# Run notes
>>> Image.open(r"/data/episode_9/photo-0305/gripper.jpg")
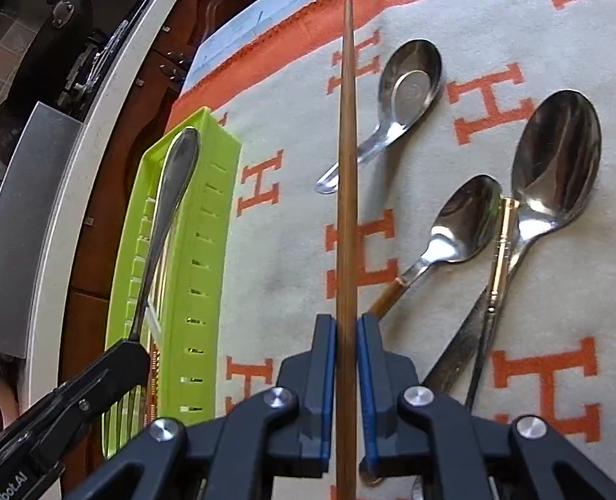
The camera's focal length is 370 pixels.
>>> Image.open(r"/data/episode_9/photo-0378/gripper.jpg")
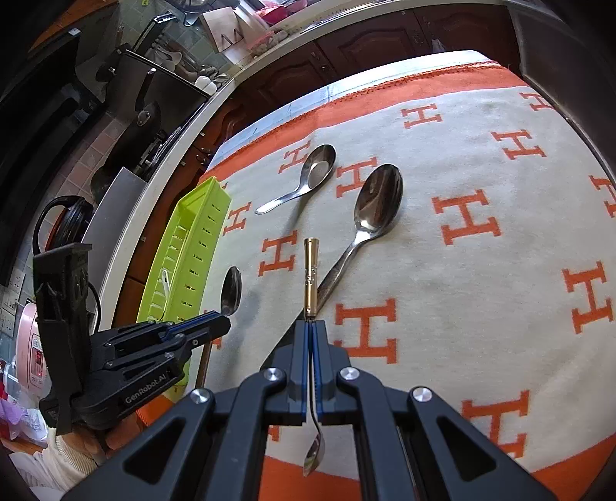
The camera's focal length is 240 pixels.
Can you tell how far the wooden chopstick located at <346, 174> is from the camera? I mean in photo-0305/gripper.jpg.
Approximately 5.5 inches.

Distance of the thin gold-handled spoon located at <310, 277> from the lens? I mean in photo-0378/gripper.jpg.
Approximately 5.3 inches.

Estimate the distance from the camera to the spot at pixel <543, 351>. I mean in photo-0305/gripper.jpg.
Approximately 4.9 inches.

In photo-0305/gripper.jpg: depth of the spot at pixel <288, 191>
Approximately 10.0 inches.

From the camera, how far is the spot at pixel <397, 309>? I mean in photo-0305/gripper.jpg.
Approximately 6.9 inches.

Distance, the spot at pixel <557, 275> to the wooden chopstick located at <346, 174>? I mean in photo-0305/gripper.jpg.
Approximately 3.9 inches.

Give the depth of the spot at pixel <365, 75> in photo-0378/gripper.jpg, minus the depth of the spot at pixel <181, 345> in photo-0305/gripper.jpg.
3.8 inches.

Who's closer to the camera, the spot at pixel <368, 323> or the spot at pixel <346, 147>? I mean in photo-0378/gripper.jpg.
The spot at pixel <368, 323>.

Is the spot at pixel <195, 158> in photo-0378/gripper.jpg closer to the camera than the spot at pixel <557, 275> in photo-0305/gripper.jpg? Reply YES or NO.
NO.

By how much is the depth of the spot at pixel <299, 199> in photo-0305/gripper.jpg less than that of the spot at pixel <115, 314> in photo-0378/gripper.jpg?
4.8 inches.

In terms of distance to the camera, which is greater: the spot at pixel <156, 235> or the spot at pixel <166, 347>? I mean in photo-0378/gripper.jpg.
The spot at pixel <156, 235>.

